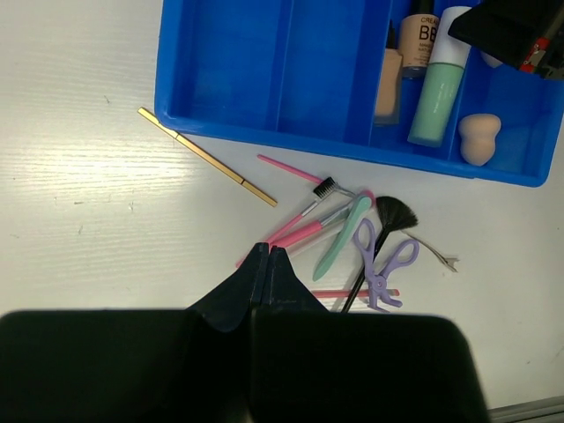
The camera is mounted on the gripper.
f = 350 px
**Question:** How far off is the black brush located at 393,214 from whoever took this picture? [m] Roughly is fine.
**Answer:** About 0.38 meters.

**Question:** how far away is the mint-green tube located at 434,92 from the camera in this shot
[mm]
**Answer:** The depth is 316 millimeters.

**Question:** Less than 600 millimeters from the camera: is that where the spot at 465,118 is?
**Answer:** Yes.

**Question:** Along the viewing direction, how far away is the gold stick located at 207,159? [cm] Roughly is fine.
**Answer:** Depth: 33 centimeters.

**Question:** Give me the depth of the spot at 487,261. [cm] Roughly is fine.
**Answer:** It's 42 centimeters away.

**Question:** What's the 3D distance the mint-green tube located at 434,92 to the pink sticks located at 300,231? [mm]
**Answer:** They're about 182 millimeters apart.

